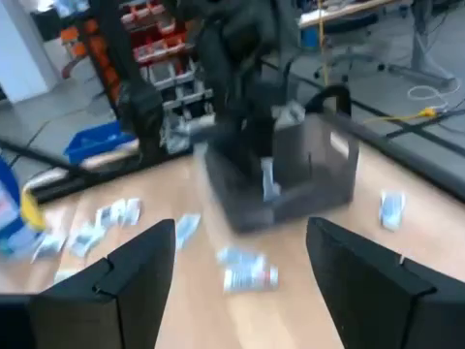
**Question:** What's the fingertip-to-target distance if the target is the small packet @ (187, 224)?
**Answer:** Around 15.1 in, I'd say.

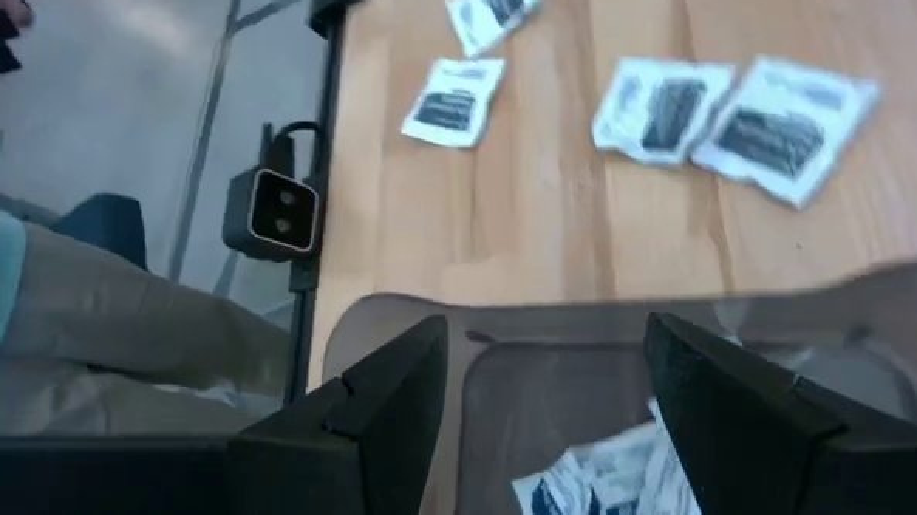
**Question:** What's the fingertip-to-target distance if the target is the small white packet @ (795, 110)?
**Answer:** Around 6.4 in, I'd say.

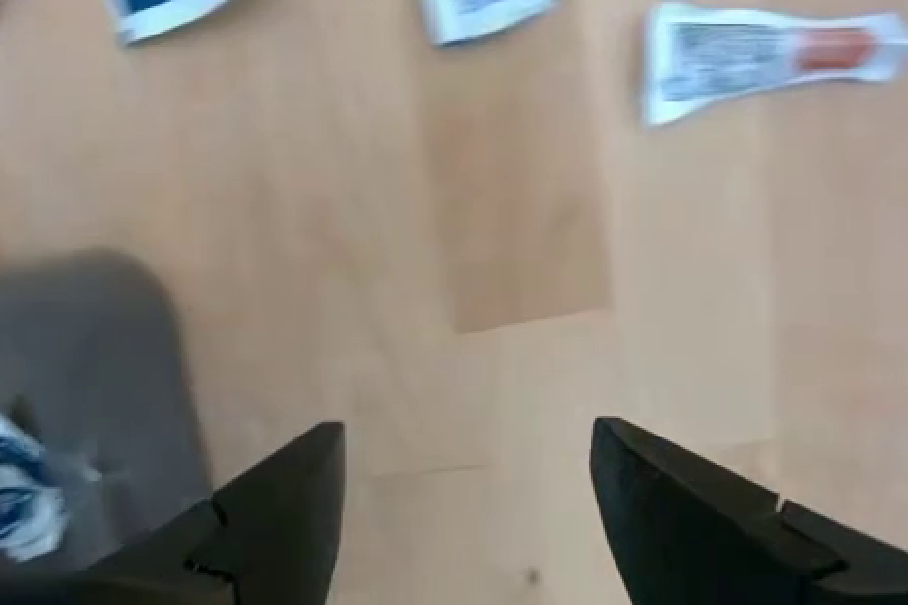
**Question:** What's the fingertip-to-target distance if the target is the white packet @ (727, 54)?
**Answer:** Around 5.2 in, I'd say.

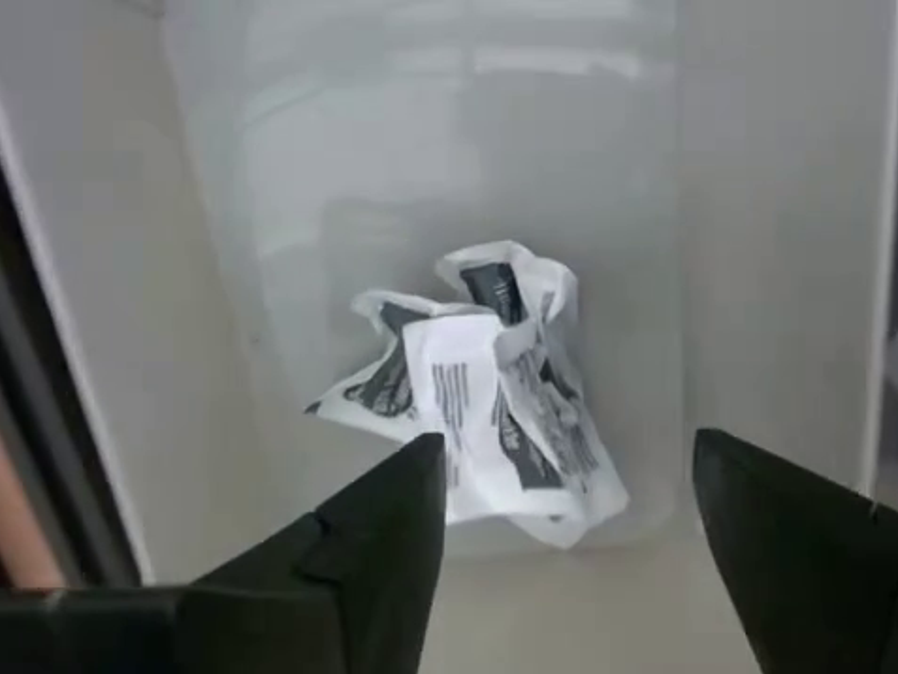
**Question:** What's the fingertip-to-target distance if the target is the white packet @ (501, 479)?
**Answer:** Around 1.5 in, I'd say.

